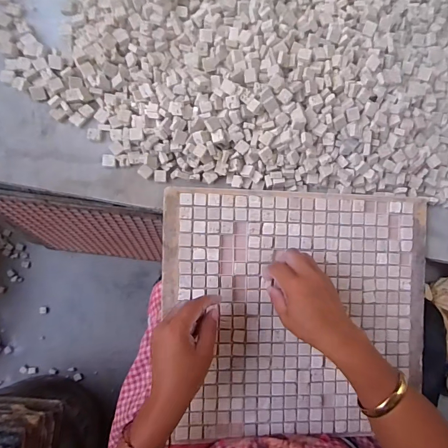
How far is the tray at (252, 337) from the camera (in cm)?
46.2
